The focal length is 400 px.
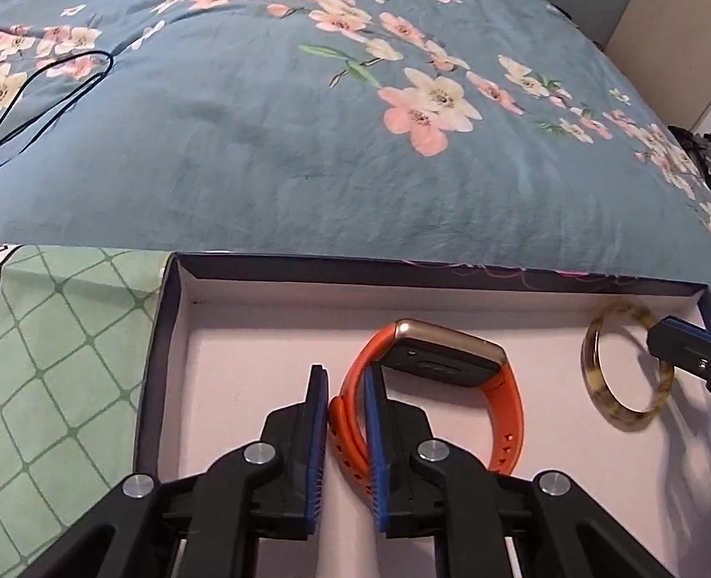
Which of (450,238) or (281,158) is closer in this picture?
(281,158)

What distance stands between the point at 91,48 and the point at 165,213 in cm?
41.9

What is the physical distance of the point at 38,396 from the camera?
10.8cm

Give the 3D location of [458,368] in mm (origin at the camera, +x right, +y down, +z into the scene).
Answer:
(35, 27, 131)

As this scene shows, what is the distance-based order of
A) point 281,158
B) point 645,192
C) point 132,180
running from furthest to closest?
point 645,192 > point 281,158 > point 132,180

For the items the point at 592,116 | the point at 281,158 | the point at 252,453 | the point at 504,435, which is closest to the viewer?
the point at 252,453

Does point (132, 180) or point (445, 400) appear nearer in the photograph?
point (445, 400)

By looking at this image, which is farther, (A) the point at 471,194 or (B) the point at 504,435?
(A) the point at 471,194

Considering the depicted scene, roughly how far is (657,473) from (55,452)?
0.868 ft

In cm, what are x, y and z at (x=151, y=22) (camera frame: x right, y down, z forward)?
(-26.7, -34.8, 38.3)

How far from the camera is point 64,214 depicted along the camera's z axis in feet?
0.728

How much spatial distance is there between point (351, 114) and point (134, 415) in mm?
278

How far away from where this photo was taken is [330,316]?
149 millimetres

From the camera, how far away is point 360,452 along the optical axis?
0.110 meters

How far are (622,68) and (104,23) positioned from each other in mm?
2463

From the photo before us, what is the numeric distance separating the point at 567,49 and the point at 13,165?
1068 millimetres

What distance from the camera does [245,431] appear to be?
12.3cm

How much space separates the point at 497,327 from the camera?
0.164 metres

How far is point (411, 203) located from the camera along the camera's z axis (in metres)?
0.308

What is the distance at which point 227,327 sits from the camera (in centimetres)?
13.9

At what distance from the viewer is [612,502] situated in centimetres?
13.1

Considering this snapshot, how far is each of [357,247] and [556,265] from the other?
0.631 ft

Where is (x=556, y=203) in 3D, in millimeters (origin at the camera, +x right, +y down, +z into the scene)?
(195, -80, 343)
